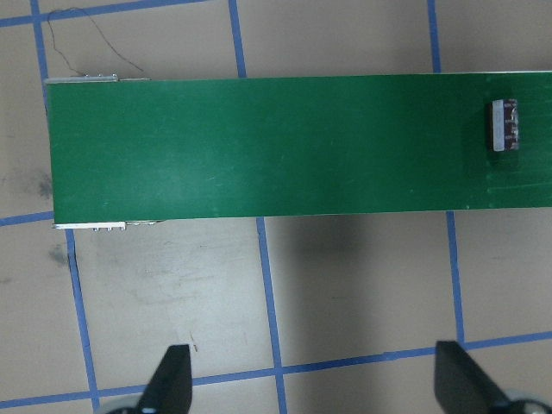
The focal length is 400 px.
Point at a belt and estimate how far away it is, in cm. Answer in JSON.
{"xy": [258, 146], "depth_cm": 43.8}
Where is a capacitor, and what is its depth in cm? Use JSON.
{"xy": [505, 125], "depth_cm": 42.4}
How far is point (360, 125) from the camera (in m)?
0.440
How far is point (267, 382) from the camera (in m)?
0.523
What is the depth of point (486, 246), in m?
0.515
